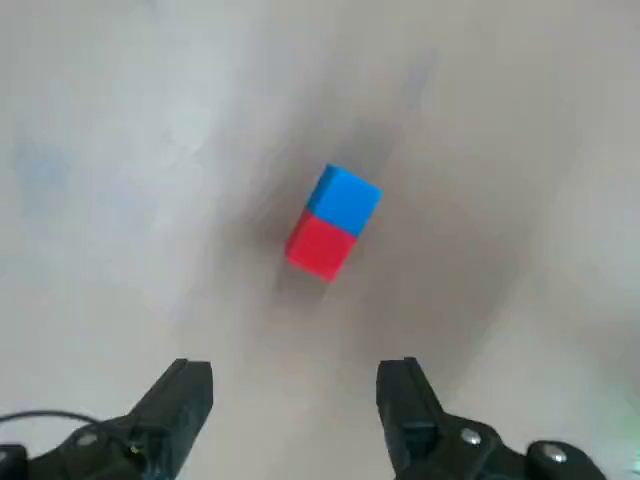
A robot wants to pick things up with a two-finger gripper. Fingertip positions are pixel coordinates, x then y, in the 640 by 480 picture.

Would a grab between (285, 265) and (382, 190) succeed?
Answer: Yes

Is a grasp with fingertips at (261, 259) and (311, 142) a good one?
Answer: No

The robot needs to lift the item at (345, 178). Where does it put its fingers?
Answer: [[291, 200], [360, 236]]

